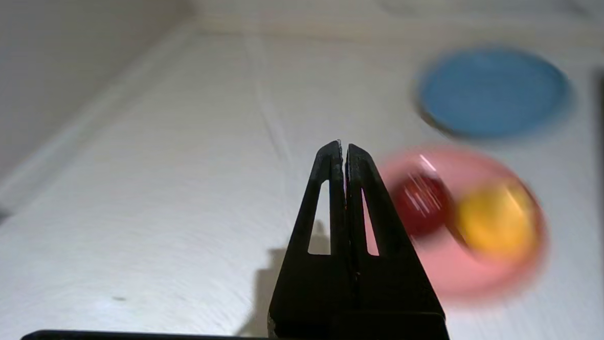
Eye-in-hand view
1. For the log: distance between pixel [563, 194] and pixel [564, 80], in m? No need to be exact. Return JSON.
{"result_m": 0.19}
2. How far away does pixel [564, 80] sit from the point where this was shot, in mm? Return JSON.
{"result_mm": 447}
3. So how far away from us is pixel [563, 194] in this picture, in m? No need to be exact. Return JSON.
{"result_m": 0.36}
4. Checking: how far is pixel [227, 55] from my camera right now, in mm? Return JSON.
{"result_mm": 716}
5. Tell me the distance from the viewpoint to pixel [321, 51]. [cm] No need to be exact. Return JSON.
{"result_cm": 63}
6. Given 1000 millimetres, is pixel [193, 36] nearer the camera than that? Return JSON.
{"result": true}
